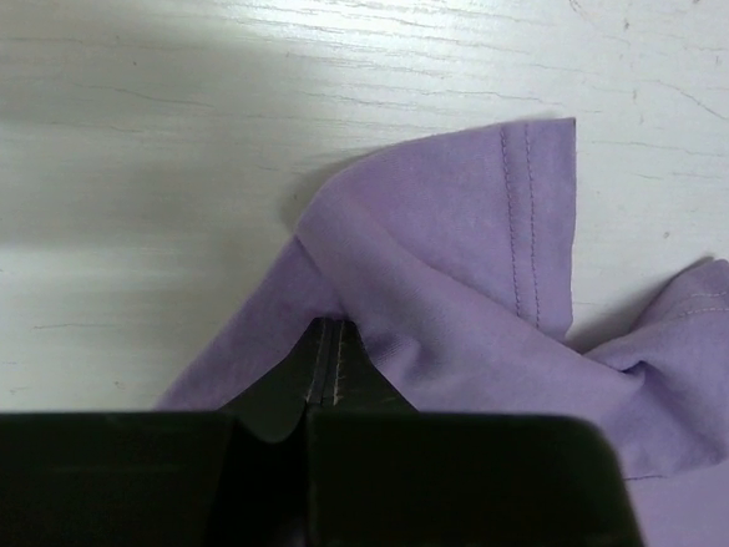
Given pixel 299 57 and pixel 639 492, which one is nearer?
pixel 299 57

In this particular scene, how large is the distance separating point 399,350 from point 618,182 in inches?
3.23

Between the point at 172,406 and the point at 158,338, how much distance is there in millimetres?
23

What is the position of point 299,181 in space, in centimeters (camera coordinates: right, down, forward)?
(-1.7, -2.4, 12.8)

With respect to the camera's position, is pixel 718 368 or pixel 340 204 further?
pixel 718 368

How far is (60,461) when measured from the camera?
0.03m

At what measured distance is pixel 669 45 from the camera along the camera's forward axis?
132 millimetres

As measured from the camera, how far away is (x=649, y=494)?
0.21 meters

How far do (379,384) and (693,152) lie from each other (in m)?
0.12

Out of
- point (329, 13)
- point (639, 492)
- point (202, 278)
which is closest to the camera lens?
point (329, 13)

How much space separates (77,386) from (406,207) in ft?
0.36

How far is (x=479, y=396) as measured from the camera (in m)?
0.15

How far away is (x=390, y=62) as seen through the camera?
12.0 centimetres

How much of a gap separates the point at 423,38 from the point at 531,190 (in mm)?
52

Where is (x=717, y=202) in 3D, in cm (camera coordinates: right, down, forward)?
(11.1, -2.2, 15.6)

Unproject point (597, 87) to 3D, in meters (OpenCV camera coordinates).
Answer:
(0.063, -0.050, 0.133)

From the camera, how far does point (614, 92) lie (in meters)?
0.13

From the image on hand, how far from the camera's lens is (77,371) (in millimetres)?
139

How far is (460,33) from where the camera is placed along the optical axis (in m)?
0.12

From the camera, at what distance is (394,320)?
14.1 cm

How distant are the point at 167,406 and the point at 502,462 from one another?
13.7 cm

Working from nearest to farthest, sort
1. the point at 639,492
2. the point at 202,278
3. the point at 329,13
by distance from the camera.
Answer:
1. the point at 329,13
2. the point at 202,278
3. the point at 639,492
